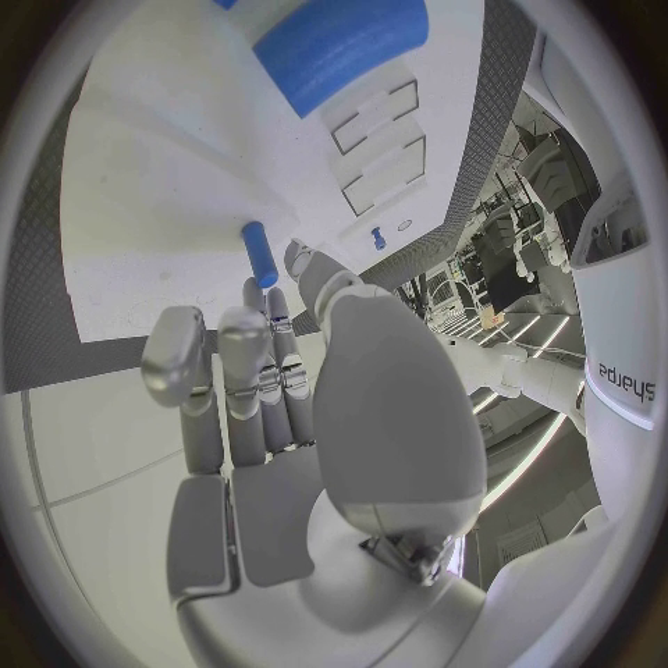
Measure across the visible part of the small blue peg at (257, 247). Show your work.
Physical size ≈ 4.7 cm
Edges: (249, 221), (270, 287)
Size in the image = √((270 - 249)² + (287 - 221)²) = 69 px
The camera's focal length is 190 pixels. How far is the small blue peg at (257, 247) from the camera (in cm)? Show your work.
Distance = focal length × physical size / size in the image = 190 × 4.7 / 69 = 12.9 cm
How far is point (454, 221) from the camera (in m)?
0.300
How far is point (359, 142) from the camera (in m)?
0.090
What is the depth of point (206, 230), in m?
0.113
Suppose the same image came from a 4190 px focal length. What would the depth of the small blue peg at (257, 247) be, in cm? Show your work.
Distance = focal length × physical size / size in the image = 4190 × 4.7 / 69 = 285.4 cm
